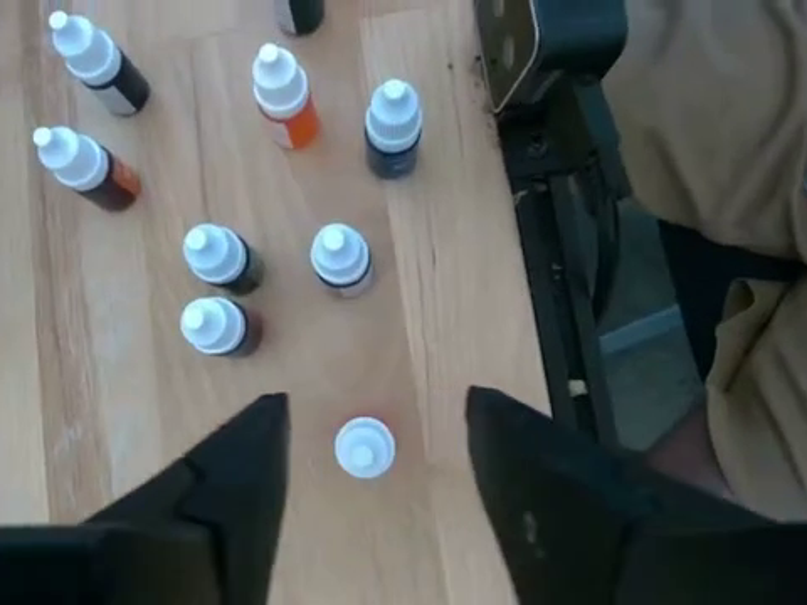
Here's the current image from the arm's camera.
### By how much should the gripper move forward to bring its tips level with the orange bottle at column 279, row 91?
around 3.4 inches

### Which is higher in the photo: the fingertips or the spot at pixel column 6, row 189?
the spot at pixel column 6, row 189

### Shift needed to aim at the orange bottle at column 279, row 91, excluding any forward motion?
left: 1.0 inches; up: 2.4 inches

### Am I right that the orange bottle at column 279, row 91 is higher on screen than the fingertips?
yes

